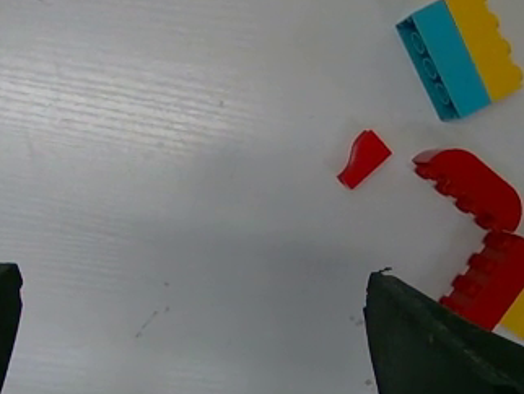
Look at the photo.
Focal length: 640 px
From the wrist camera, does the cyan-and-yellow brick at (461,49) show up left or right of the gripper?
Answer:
right
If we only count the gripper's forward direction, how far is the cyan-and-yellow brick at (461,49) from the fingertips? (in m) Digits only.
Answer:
0.207
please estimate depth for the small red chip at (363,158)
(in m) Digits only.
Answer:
0.371
